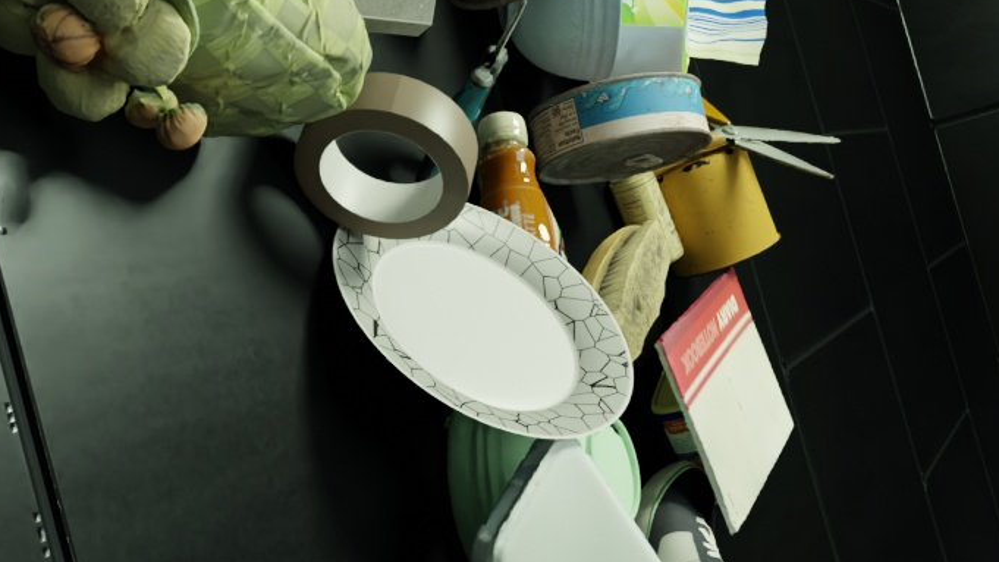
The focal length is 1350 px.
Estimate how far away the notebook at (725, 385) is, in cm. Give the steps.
Edges: (732, 269), (735, 532)
True span across the view ~ 20.8 cm
Span in pixels = sqrt((735 - 732)**2 + (532 - 269)**2) = 263 px
Distance = focal length * true span / span in pixels = 1350 * 20.8 / 263 = 106.8 cm
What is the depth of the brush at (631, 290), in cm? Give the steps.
Edges: (681, 244), (629, 357)
True span across the view ~ 9.4 cm
Span in pixels = sqrt((681 - 629)**2 + (357 - 244)**2) = 124 px
Distance = focal length * true span / span in pixels = 1350 * 9.4 / 124 = 102.3 cm
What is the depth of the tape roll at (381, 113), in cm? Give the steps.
Edges: (294, 154), (477, 154)
True span across the view ~ 9.7 cm
Span in pixels = 477 - 294 = 183 px
Distance = focal length * true span / span in pixels = 1350 * 9.7 / 183 = 71.6 cm
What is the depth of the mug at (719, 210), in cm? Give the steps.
Edges: (692, 159), (733, 265)
True span across the view ~ 10.0 cm
Span in pixels = sqrt((733 - 692)**2 + (265 - 159)**2) = 114 px
Distance = focal length * true span / span in pixels = 1350 * 10.0 / 114 = 118.4 cm
